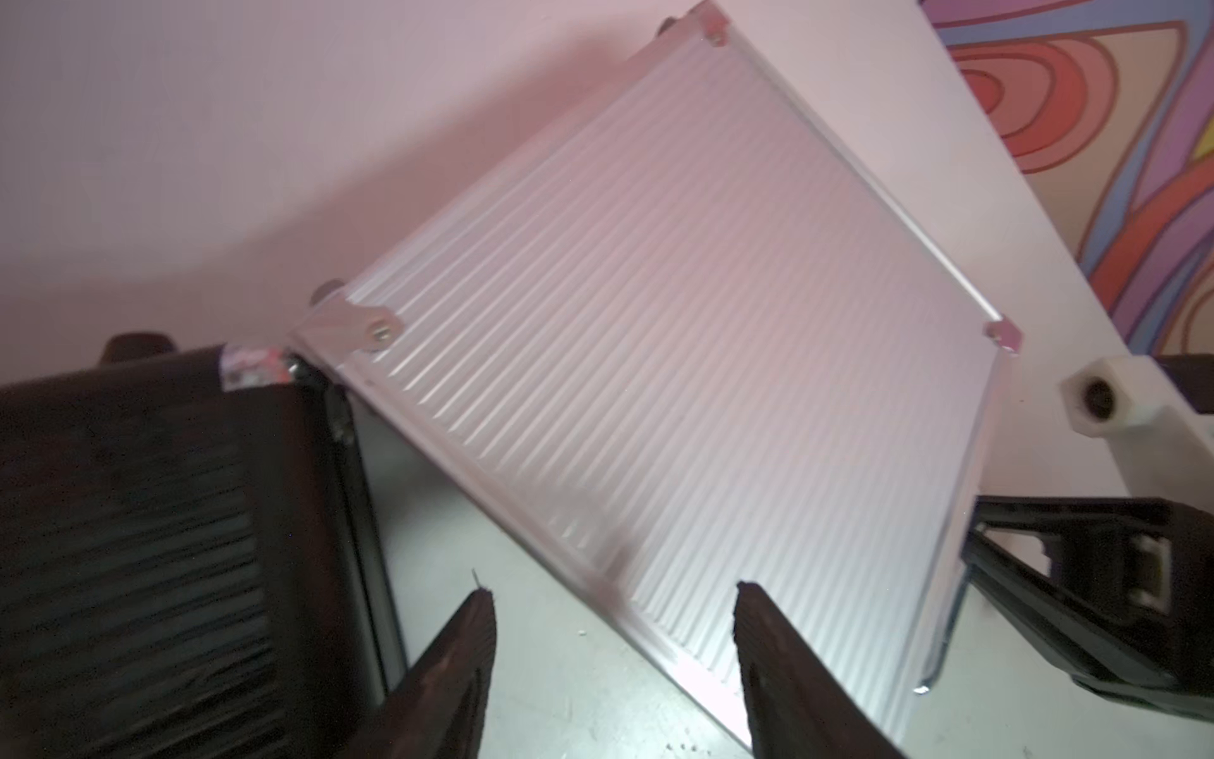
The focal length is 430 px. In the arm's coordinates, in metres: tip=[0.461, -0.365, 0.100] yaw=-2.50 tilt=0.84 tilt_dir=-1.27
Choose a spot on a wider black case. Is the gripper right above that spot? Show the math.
Wider black case: pixel (151, 559)
Where the gripper would land: (586, 602)
Offset right in the picture ≈ -0.093 m
Offset up in the picture ≈ 0.012 m
Picture right, in the arm's axes = (cos(yaw), sin(yaw)) = (cos(-2.50), sin(-2.50)) = (-0.801, -0.598)
Picture up, in the arm's axes = (-sin(yaw), cos(yaw)) = (0.598, -0.801)
Move = offset right × picture right + offset up × picture up = -0.093 × (-0.801, -0.598) + 0.012 × (0.598, -0.801) = (0.082, 0.046) m
New position = tip + move = (0.461, -0.365) + (0.082, 0.046) = (0.543, -0.319) m
Length of the move = √(0.082² + 0.046²) = 0.094 m
Lined up (within 0.02 m)? 0.094 ≥ 0.02, so no
